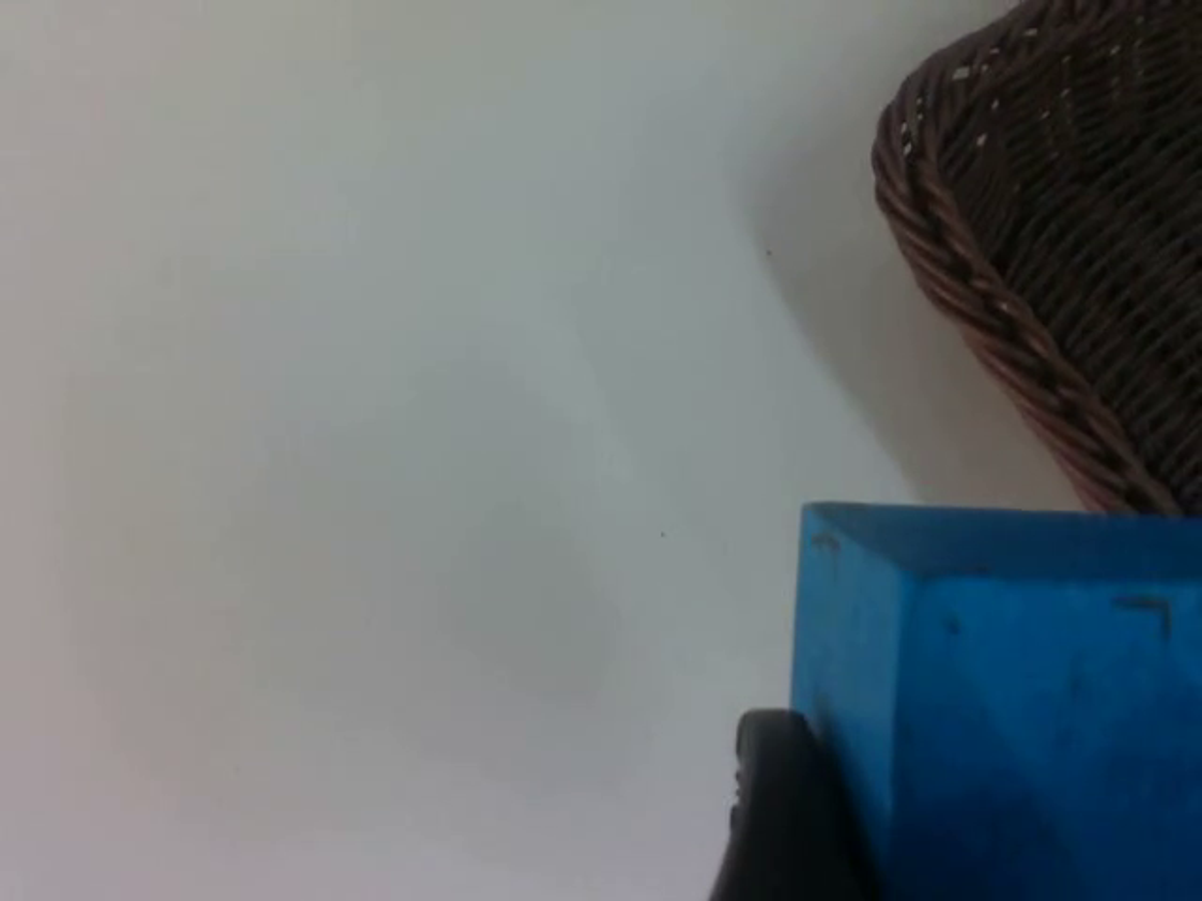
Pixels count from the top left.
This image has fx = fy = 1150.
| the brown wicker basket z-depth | 325 mm |
